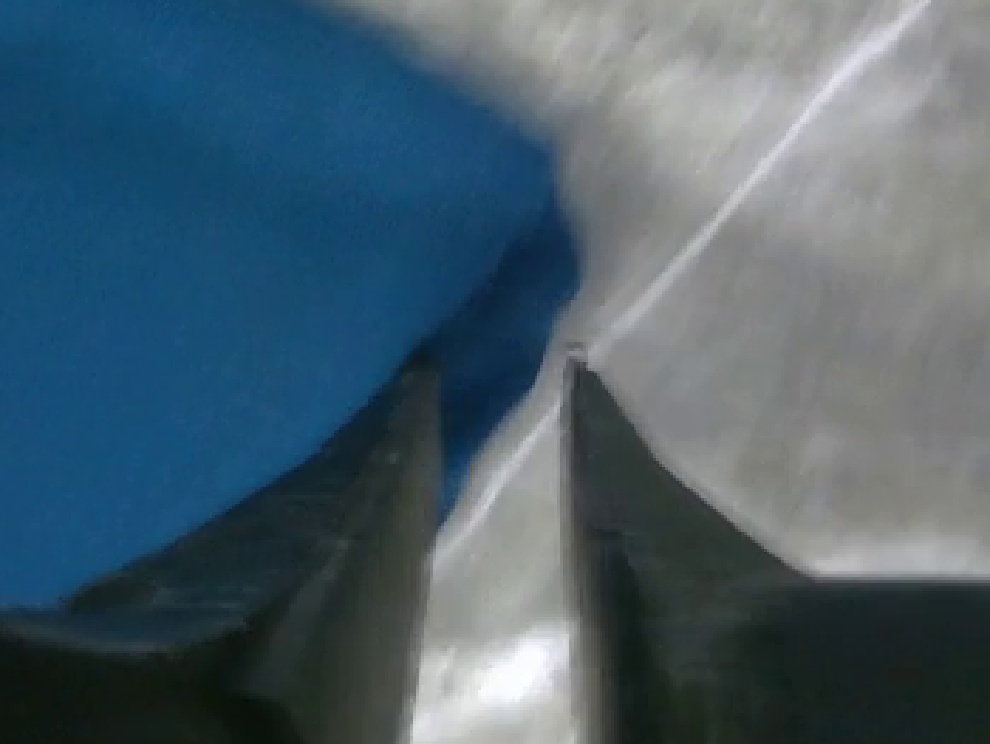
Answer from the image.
Question: Align with the navy cloth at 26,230: left or right?
Answer: Left

Question: Would a 9 mm advance of the TCP along its approach vector fall short of the navy cloth? Reply YES or NO.
Answer: YES

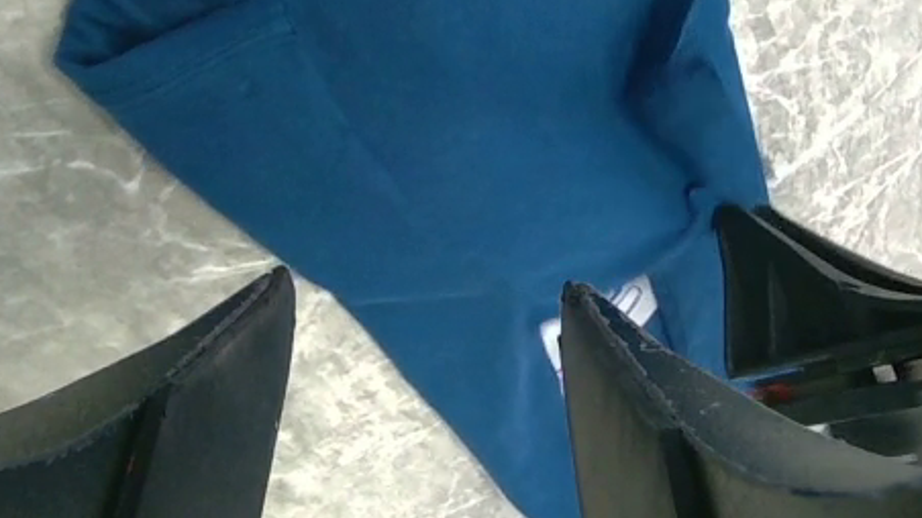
Question: Would a 200 mm advance of the TCP along its approach vector fall short of the navy cloth at 468,113? Reply YES or NO.
Answer: NO

